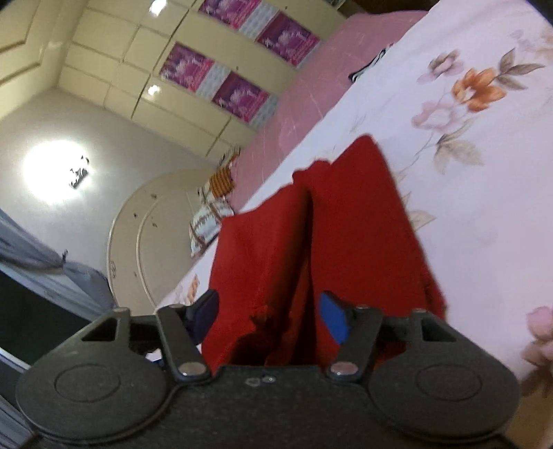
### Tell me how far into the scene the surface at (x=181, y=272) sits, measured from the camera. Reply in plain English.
Depth: 5 ft.

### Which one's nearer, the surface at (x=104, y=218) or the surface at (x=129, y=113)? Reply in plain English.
The surface at (x=104, y=218) is closer to the camera.

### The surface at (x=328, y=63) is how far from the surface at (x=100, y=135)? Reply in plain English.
Somewhere around 7 ft.

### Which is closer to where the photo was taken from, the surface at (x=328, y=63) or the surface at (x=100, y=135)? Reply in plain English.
Closer: the surface at (x=328, y=63)

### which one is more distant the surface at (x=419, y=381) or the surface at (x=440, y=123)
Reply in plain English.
The surface at (x=440, y=123) is further.

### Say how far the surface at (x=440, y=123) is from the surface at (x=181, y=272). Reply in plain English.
That's roughly 6 ft.

